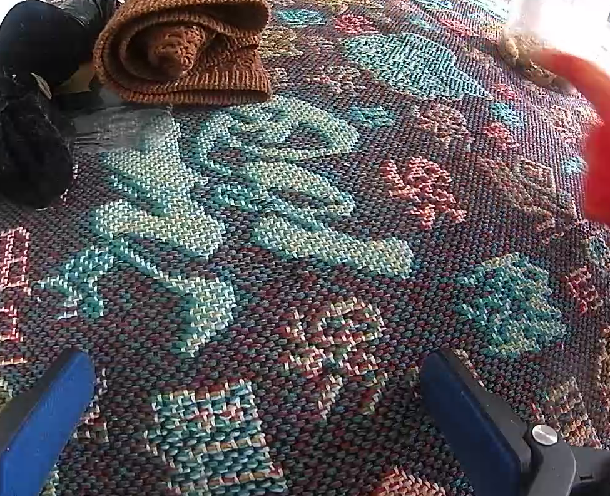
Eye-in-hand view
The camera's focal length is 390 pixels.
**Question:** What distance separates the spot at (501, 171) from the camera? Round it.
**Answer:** About 18 centimeters.

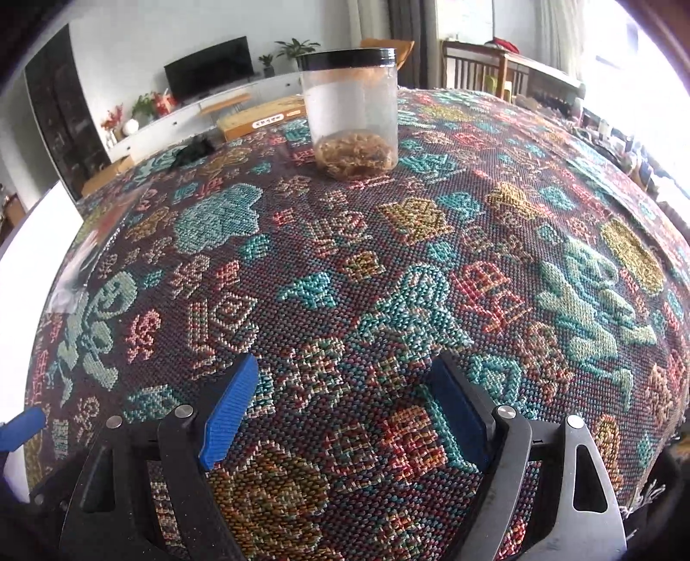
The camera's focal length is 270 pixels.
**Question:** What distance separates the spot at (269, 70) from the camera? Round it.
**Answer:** About 197 centimeters.

